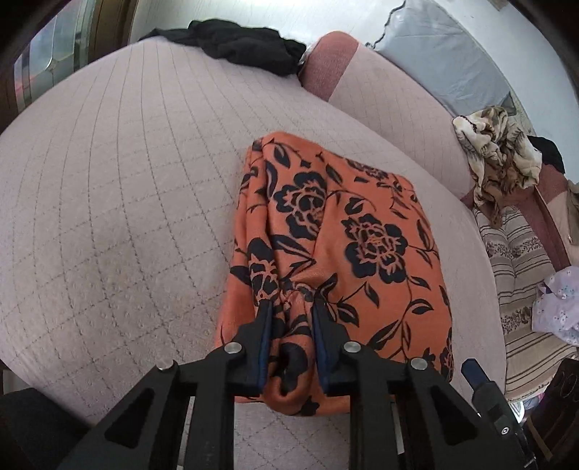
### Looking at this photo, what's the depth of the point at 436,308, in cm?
Approximately 15.8 centimetres.

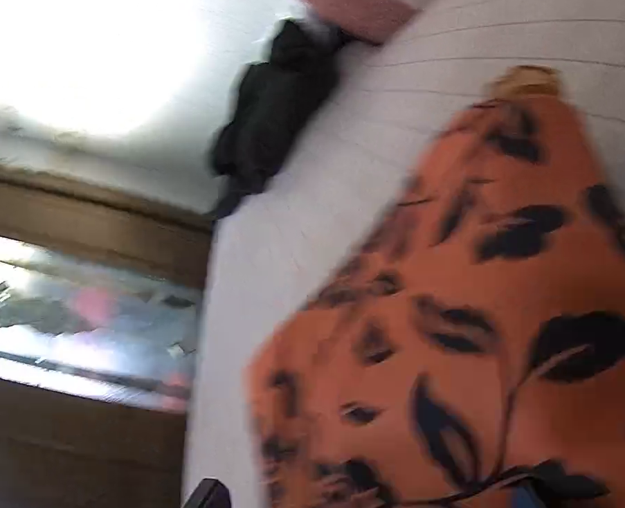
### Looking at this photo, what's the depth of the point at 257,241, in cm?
Approximately 54.8 centimetres.

